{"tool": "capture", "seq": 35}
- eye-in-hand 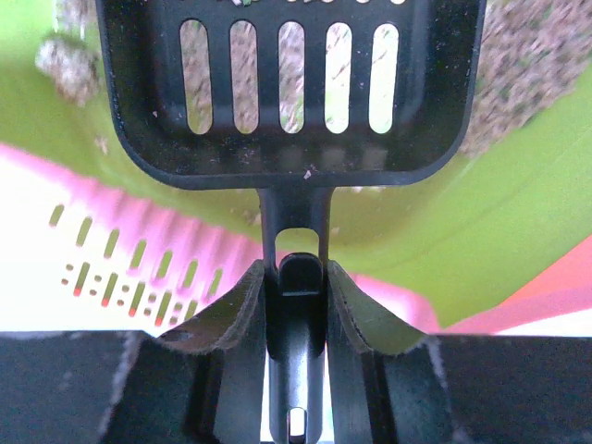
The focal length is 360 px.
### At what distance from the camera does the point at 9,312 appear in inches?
~6.9 inches.

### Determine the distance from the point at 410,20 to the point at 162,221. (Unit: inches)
~5.0 inches.

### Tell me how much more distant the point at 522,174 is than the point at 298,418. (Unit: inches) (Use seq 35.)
~1.7 inches.

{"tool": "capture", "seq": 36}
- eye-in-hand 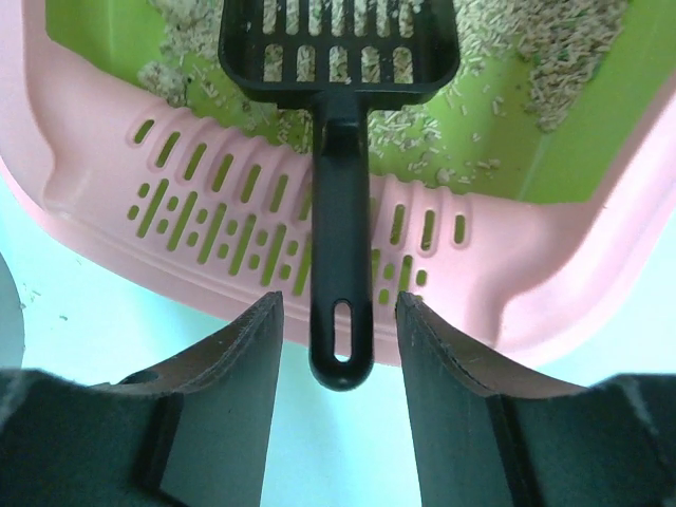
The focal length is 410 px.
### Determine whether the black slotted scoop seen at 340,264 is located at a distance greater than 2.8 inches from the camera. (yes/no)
Yes.

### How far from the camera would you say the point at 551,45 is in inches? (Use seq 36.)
~8.9 inches.

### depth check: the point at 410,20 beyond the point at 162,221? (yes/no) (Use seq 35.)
No.

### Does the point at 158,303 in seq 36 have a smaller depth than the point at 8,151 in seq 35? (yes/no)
No.

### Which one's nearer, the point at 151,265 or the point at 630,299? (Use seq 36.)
The point at 151,265.

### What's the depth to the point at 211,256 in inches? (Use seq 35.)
~6.6 inches.

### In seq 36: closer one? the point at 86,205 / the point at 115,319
The point at 86,205.

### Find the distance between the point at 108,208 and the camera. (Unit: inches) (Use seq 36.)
~6.5 inches.

